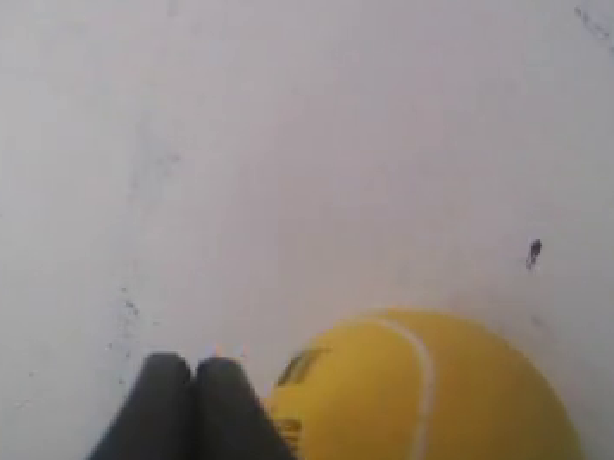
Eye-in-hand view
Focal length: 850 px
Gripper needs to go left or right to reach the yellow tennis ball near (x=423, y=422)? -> Right.
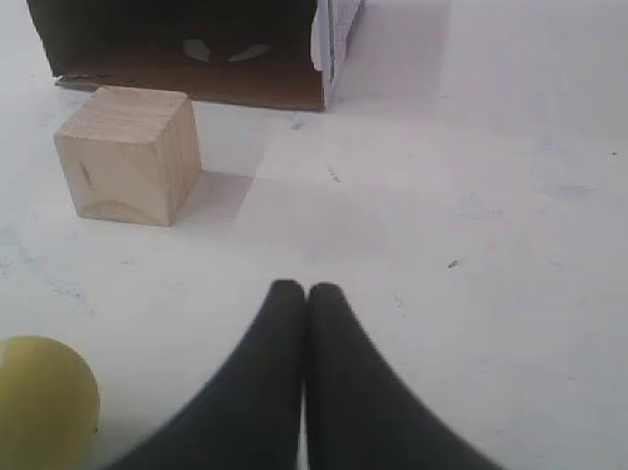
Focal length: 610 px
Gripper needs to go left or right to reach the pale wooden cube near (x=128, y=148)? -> Left.
